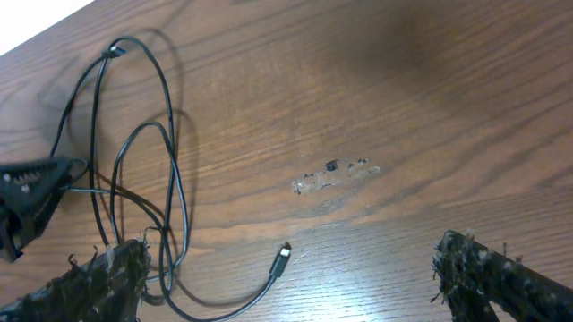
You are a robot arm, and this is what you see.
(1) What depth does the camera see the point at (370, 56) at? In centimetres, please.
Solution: Approximately 26.1 cm.
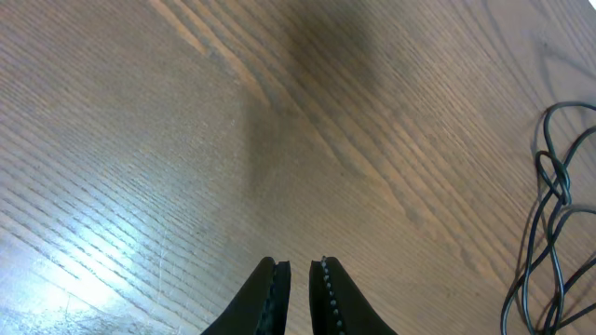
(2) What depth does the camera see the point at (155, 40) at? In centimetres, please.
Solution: Approximately 21.8 cm.
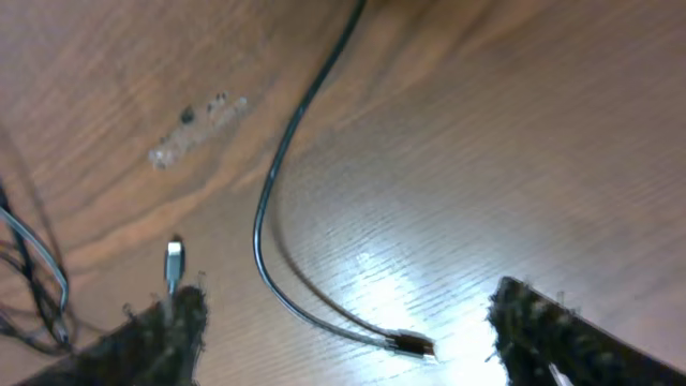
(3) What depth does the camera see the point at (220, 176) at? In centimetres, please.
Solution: Approximately 22.4 cm.
